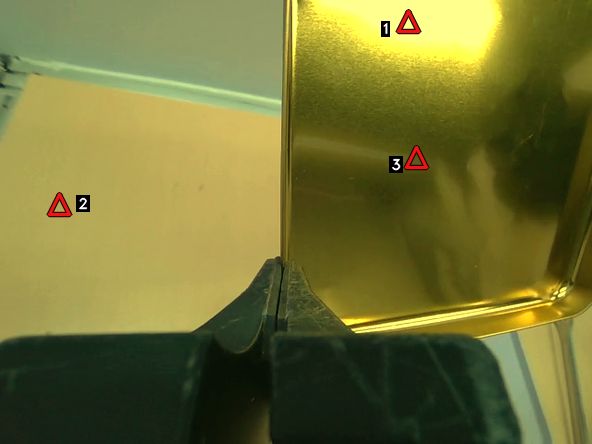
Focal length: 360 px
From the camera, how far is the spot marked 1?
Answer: About 140mm from the camera.
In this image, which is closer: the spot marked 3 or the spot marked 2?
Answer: The spot marked 3 is closest.
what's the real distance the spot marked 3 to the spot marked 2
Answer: Straight line: 442mm.
